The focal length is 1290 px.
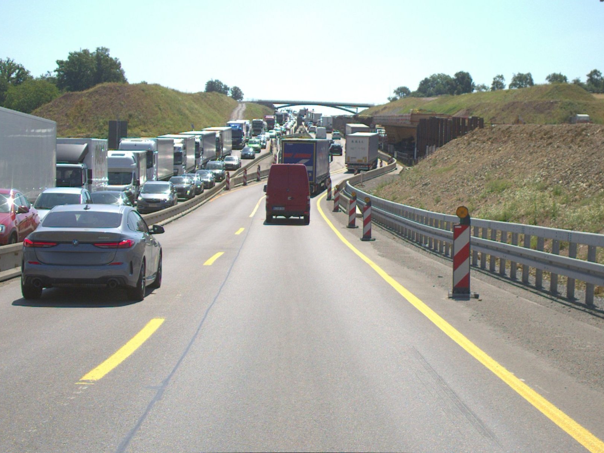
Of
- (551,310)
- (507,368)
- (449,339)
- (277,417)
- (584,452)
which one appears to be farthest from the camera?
(551,310)

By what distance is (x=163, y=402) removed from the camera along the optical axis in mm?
9787

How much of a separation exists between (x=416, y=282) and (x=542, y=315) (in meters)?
6.07

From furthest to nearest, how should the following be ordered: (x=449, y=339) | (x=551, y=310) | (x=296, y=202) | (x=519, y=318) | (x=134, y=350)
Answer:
(x=296, y=202) → (x=551, y=310) → (x=519, y=318) → (x=449, y=339) → (x=134, y=350)

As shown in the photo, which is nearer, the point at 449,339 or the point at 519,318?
the point at 449,339

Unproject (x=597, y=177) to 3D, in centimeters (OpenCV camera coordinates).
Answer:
(1170, -193, 5122)

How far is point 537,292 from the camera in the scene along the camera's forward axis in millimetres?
22920

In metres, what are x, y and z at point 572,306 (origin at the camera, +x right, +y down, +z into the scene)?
(4.23, 1.24, 20.29)

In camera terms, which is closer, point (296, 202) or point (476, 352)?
point (476, 352)

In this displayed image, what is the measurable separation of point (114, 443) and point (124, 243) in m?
9.60

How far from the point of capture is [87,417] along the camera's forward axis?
913 cm

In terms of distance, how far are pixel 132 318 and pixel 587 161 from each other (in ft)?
139

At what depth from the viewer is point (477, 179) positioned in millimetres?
74294

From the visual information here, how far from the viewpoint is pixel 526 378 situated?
11.7 m

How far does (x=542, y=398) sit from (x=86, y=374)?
3.91m

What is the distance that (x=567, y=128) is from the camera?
7084 cm

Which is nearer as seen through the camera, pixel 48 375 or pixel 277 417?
pixel 277 417

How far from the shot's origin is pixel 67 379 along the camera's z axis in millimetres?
10889

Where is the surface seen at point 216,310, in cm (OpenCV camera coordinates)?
(-120, 116, 1803)

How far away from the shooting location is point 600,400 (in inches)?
412

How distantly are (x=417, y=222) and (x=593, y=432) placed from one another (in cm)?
3758

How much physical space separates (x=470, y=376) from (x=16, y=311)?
7.56 meters

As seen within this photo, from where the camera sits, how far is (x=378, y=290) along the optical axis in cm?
2231
